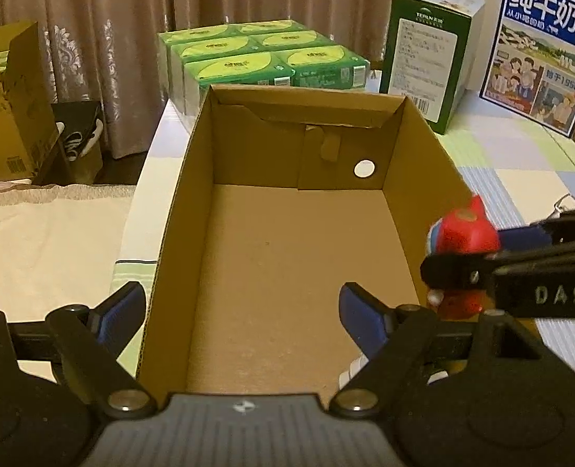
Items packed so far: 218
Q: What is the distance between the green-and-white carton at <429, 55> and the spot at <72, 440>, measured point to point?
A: 610 mm.
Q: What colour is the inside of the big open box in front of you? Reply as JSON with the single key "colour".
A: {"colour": "brown"}
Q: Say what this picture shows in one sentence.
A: A black gripper is held over an open cardboard box on a table, with a red item and something white near the box's right side and green packs stacked behind it.
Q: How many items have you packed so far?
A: I have packed 218 items so far.
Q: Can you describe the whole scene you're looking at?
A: Your black gripper is over an open brown cardboard box that is mostly empty, with a red item and something white towards its right side. Behind the box, green packs are stacked next to a taller dark green box, and a picture showing many people is at the upper right. Curtains hang in the background, and a beige carpeted floor is visible on the left.
